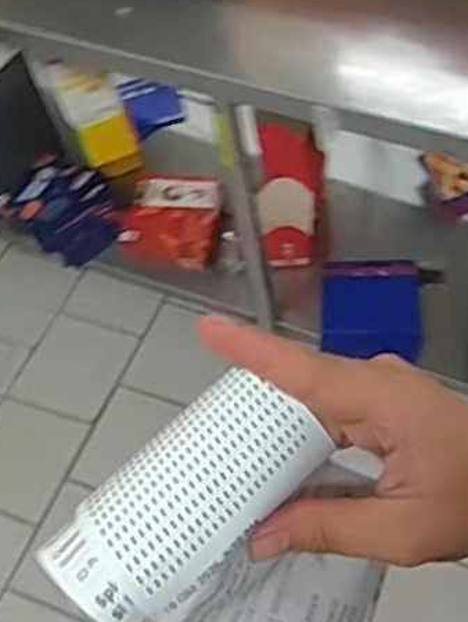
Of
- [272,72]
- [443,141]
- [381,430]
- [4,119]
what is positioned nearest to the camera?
[381,430]

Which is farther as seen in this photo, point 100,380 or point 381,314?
point 100,380

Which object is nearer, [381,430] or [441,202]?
[381,430]

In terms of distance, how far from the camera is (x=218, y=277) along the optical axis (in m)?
1.600

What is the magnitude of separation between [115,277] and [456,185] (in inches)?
28.61

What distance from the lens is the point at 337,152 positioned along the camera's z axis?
5.587ft

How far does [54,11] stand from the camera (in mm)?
1305

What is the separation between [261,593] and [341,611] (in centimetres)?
3.7

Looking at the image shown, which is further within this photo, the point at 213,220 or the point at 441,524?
the point at 213,220

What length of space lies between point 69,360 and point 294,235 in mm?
567

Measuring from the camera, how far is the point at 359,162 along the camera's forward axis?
5.557 ft

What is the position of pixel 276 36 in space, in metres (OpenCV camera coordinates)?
(0.058, -0.387, 1.104)

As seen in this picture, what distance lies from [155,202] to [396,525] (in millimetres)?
1408

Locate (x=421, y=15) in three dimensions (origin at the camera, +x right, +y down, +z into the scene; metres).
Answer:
(0.248, -0.392, 1.019)

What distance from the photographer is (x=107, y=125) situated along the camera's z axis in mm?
1639

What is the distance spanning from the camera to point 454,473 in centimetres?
28.1

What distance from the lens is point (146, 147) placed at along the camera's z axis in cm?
193.5

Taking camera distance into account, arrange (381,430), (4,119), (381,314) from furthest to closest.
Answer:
(4,119), (381,314), (381,430)

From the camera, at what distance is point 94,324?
1.762 metres

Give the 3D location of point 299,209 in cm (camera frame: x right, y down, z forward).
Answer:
(12.5, -19.3, 152.2)

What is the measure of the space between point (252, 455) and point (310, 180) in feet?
4.176

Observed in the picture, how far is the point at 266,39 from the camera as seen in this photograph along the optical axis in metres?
1.114

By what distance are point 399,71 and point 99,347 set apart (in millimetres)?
953
